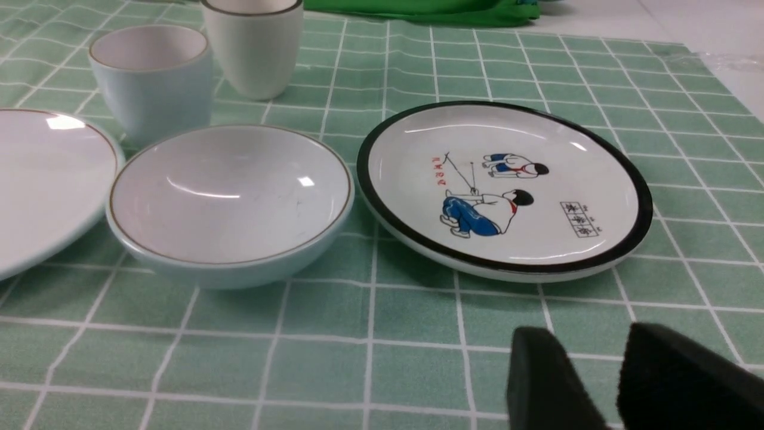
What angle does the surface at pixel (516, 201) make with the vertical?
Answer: Roughly 90 deg
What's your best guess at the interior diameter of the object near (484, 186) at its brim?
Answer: Roughly 182 mm
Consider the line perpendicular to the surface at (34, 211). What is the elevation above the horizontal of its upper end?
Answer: Roughly 87 deg
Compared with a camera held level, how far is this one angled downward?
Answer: Roughly 40 deg
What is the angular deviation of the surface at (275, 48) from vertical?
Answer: Roughly 13 deg
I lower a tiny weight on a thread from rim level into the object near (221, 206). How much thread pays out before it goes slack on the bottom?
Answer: Roughly 43 mm
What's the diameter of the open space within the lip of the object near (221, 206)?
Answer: Roughly 126 mm
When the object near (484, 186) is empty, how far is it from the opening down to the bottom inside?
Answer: Roughly 17 mm
